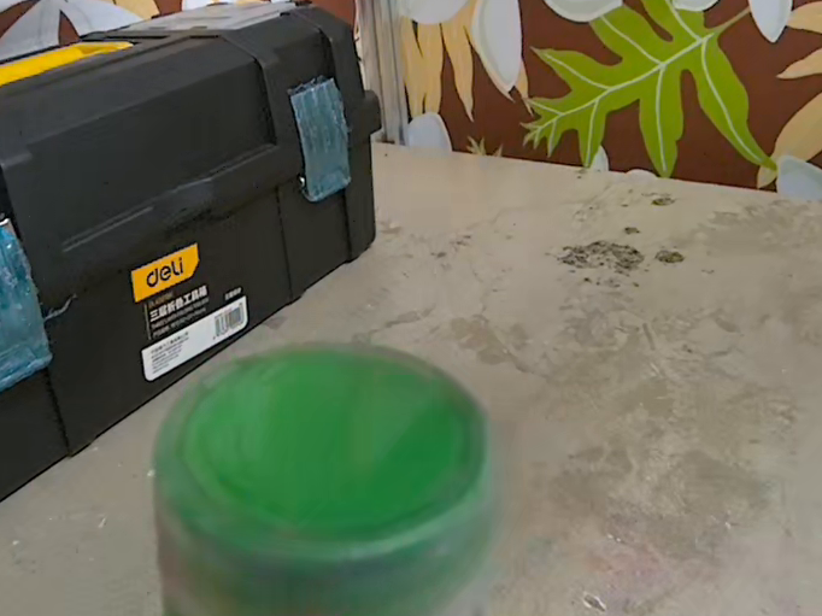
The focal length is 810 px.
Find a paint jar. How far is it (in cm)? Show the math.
Location: (323, 449)
Opposite edges: (165, 615), (481, 598)
Size in the image = √((481 − 165)² + (615 − 598)²) = 316 px
Real size ≈ 2.7 cm
Distance = focal length × real size / size in the image = 810 × 2.7 / 316 = 6.9 cm
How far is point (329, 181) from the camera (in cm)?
57.1
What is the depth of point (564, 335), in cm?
49.9
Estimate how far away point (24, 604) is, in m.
0.359
